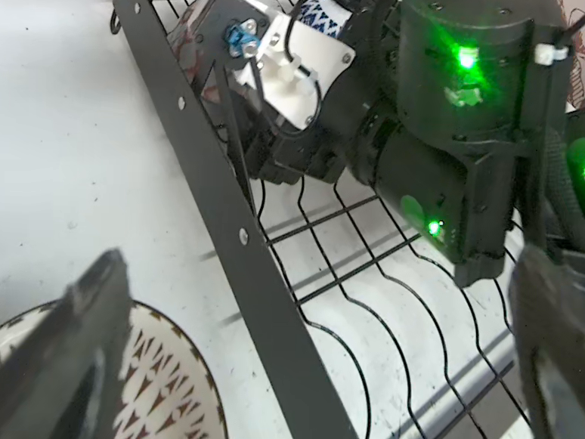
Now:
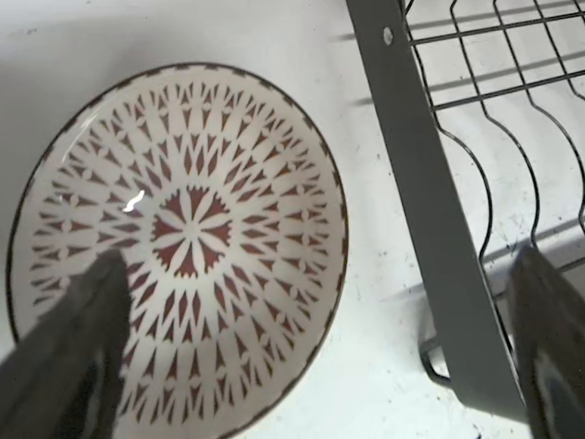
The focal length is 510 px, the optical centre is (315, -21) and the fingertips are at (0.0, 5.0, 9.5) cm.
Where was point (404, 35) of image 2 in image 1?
[260, 235]
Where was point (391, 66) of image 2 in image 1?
[251, 266]
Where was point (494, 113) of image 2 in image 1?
[354, 294]
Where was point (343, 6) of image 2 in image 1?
[200, 223]
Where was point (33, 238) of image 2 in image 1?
out of view
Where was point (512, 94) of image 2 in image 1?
[365, 270]
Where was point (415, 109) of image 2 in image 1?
[280, 305]
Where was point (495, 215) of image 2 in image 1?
[373, 403]
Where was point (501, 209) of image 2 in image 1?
[379, 395]
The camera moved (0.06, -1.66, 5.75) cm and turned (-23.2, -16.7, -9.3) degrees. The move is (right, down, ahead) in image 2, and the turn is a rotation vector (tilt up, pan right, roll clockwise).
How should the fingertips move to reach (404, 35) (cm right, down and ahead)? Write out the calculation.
Same point in image 1: (260, 235)
Lens distortion: small, but non-square pixels can throw off triangulation
Depth ≈ 24.1 cm
Right of the camera = (x - centre x) · depth / focal length = (404 - 315) · 24.1 / 510 = 4.2 cm
Down from the camera = (y - centre y) · depth / focal length = (35 - (-21)) · 24.1 / 510 = 2.6 cm
From the fingertips = (right, down, depth) - fingertips = (4.2, 2.6, 24.1) - (0.0, 5.0, 9.5) = (4.2, -2.4, 14.6) cm
Is that point where the fingertips would close? no
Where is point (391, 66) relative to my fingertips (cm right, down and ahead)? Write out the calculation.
Same point in image 1: (251, 266)
Lens distortion: small, but non-square pixels can throw off triangulation
Depth ≈ 25.2 cm
Right of the camera ≈ 3.8 cm
Down from the camera ≈ 4.0 cm
From the fingertips = (right, down, depth) - fingertips = (3.8, 4.0, 25.2) - (0.0, 5.0, 9.5) = (3.8, -1.0, 15.7) cm
Is that point where the fingertips would close? no
